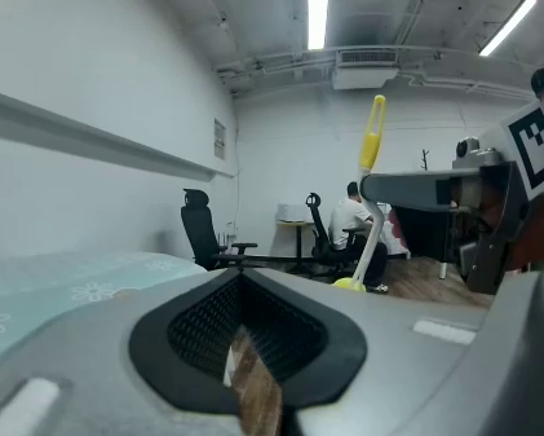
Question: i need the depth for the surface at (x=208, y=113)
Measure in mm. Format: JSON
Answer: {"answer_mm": 2359}

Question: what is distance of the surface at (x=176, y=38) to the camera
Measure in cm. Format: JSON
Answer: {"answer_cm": 141.8}

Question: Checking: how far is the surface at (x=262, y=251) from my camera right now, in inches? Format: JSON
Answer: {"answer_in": 143.1}

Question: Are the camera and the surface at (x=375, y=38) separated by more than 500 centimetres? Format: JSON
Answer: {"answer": false}

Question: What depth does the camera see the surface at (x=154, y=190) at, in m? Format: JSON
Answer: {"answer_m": 1.640}

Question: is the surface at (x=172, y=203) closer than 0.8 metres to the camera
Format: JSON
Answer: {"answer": false}

